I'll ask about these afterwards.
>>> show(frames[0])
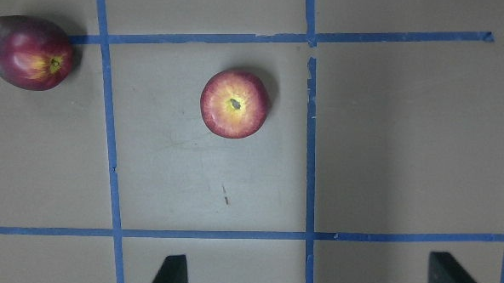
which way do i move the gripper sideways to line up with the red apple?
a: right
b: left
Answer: b
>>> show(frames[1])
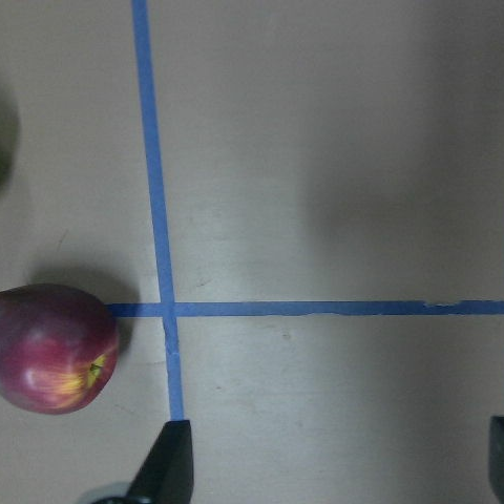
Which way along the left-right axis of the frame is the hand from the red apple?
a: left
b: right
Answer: b
